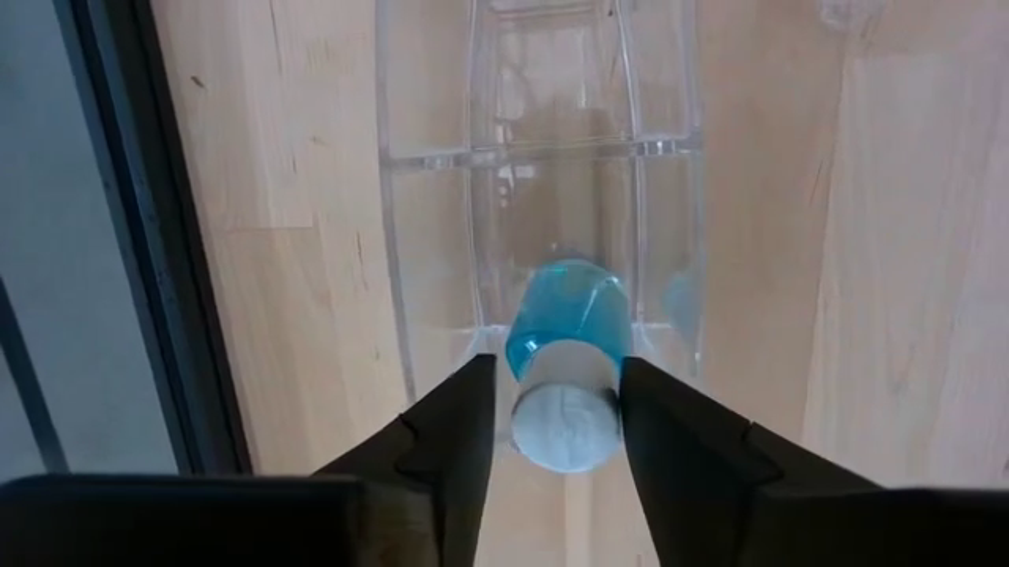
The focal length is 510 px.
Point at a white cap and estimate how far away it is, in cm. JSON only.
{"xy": [565, 416], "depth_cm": 9.6}
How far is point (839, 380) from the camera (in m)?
0.191
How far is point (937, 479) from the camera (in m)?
0.196
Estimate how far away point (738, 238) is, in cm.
18.2
